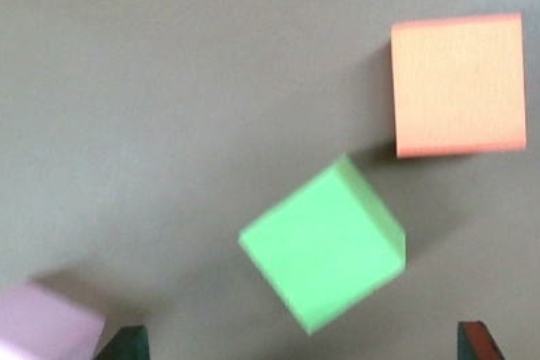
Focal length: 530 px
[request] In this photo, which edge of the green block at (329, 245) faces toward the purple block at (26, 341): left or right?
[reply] left
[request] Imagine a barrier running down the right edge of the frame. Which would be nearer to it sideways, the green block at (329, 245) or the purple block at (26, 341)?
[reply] the green block
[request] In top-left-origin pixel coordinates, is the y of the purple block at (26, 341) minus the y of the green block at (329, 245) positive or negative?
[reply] positive
